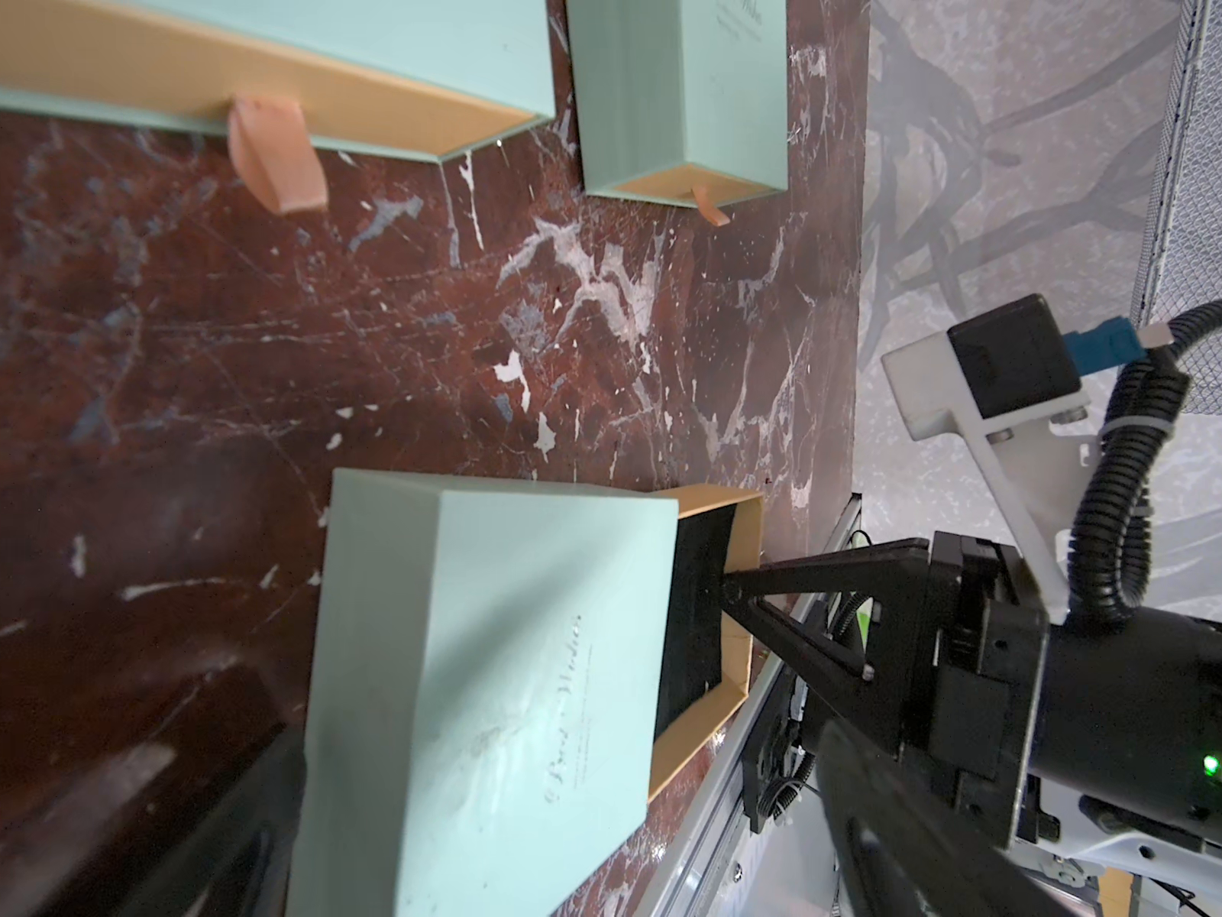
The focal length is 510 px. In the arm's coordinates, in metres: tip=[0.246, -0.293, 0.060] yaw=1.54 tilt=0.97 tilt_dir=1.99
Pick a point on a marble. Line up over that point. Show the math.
Marble: at (117, 361)
Spot straight below the gripper: (524, 730)
Error right in the image ≈ -0.049 m
Error up in the image ≈ 0.067 m
Image right, in the arm's axes = (cos(yaw), sin(yaw)) = (cos(1.54), sin(1.54)) = (0.031, 1.000)
Image up, in the arm's axes = (-sin(yaw), cos(yaw)) = (-1.000, 0.031)
Move = error right · image right + error up · image up = -0.049 · (0.031, 1.000) + 0.067 · (-1.000, 0.031) = (-0.069, -0.047) m
Target = tip + move = (0.246, -0.293) + (-0.069, -0.047) = (0.177, -0.340) m
Length of the move = √((-0.069)² + (-0.047)²) = 0.083 m
Already lined up (within 0.02 m)? 0.083 ≥ 0.02, so no
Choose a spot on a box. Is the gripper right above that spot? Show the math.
Box: at (677, 65)
Spot straight below the gripper: (524, 730)
Error right in the image ≈ 0.064 m
Error up in the image ≈ 0.143 m
Image right, in the arm's axes = (cos(yaw), sin(yaw)) = (cos(1.54), sin(1.54)) = (0.031, 1.000)
Image up, in the arm's axes = (-sin(yaw), cos(yaw)) = (-1.000, 0.031)
Move = error right · image right + error up · image up = 0.064 · (0.031, 1.000) + 0.143 · (-1.000, 0.031) = (-0.141, 0.068) m
Target = tip + move = (0.246, -0.293) + (-0.141, 0.068) = (0.105, -0.225) m
Length of the move = √((-0.141)² + 0.068²) = 0.157 m
Lined up (within 0.02 m)? 0.157 ≥ 0.02, so no
